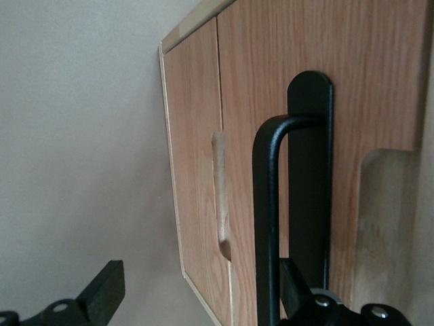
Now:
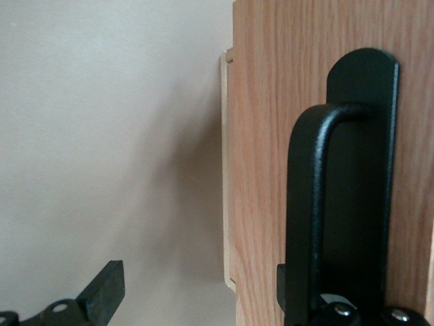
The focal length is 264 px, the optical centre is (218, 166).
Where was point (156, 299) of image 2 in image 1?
hidden
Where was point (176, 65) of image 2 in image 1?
[107, 60]
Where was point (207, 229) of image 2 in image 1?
[157, 223]
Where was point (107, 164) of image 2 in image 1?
[41, 166]
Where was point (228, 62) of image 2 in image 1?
[164, 53]
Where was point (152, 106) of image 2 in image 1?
[84, 105]
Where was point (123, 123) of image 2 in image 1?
[54, 124]
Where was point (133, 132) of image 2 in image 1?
[65, 132]
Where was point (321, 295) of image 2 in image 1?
on the gripper
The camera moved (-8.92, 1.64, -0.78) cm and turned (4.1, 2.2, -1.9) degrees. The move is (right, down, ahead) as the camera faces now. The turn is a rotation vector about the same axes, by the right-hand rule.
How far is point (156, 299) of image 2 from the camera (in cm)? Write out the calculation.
In image 1: hidden, so can't triangulate
Estimated depth: about 35.1 cm
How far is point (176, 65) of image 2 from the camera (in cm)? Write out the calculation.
In image 1: (107, 60)
Lens distortion: small
Corrected for the turn = (107, 60) rotated by (-4.1, -2.2, 1.9) degrees = (101, 76)
Parallax in x = 101 - 176 = -75 px
Pixels from centre = 101 - 218 = -117 px
Depth = (focal length * move right - pixels from centre * move ahead) / parallax = (264 * (-8.92) - (-117) * (-0.78)) / (-75) = (-2354.88 - 91.26) / (-75) = -2446.14 / (-75) = 32.6 cm
